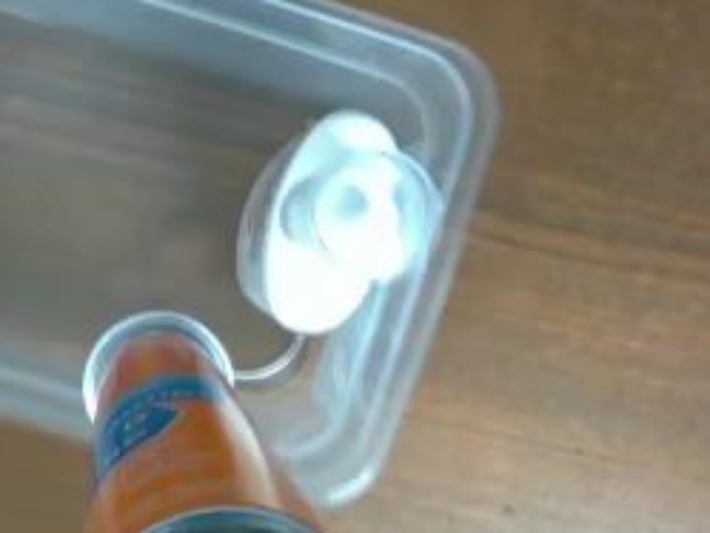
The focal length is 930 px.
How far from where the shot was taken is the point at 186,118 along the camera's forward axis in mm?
347

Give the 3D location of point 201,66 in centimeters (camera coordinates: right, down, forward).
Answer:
(-5.9, -7.5, 34.7)

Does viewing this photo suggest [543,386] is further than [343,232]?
Yes

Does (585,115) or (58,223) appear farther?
(585,115)

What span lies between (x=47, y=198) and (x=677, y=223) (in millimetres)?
238

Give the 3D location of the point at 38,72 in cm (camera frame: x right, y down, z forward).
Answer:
(-11.9, -7.4, 33.7)

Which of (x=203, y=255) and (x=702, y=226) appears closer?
(x=203, y=255)

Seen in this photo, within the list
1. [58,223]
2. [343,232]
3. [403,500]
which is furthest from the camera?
[403,500]

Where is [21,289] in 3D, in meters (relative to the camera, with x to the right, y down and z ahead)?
(-0.128, 0.008, 0.338)

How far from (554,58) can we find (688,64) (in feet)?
0.16

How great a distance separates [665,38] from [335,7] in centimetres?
12.3

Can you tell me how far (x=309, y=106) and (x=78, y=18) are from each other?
93 mm

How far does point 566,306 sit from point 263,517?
30.3 cm

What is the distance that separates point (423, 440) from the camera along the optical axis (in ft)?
1.20

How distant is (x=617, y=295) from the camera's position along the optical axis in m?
0.38

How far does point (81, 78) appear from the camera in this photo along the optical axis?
1.114 ft

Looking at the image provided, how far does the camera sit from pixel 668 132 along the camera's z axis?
377 millimetres

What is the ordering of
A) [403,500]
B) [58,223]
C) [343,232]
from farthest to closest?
[403,500], [58,223], [343,232]

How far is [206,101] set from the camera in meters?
0.35

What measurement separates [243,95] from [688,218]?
17.3cm

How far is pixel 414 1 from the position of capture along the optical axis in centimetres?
36.0

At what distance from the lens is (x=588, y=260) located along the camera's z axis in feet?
1.23

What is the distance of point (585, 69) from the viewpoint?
371 millimetres
